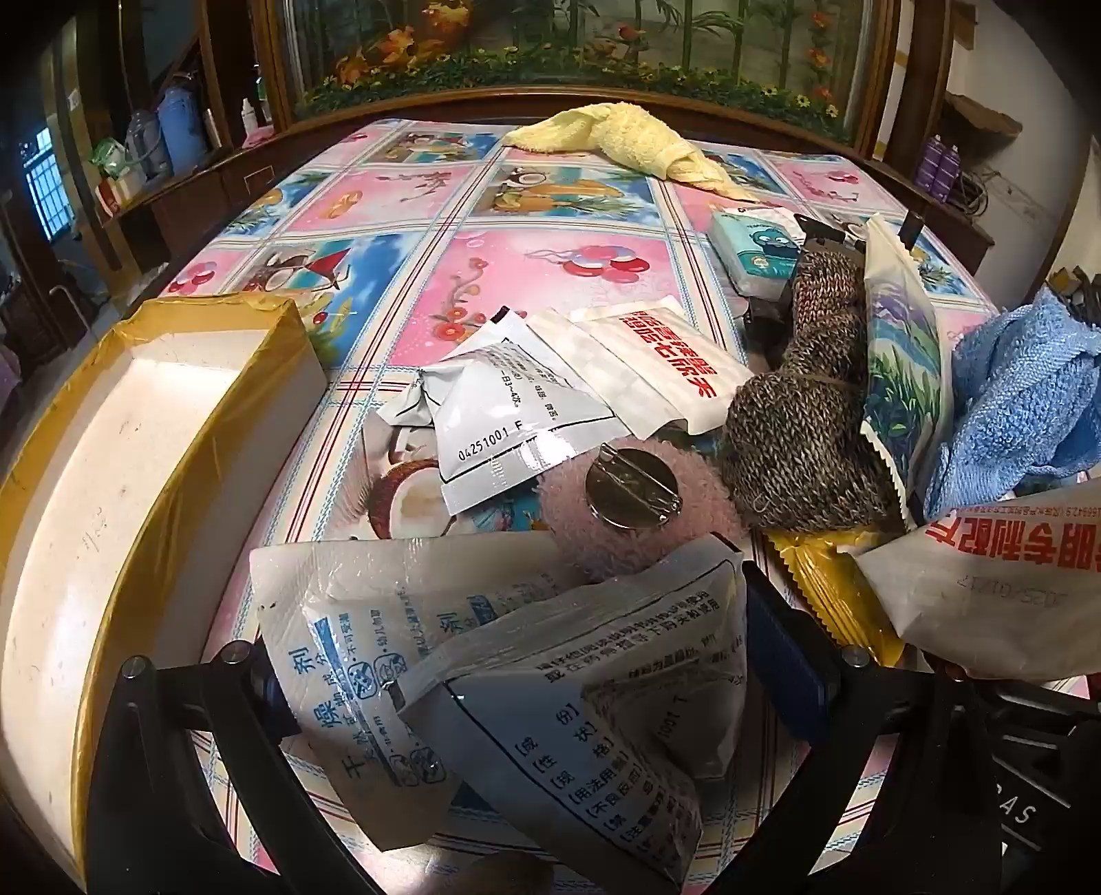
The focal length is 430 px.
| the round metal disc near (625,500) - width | 0.024m |
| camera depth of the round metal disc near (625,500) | 0.100m |
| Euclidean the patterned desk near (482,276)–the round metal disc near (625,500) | 0.149m |
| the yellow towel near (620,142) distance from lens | 0.291m |
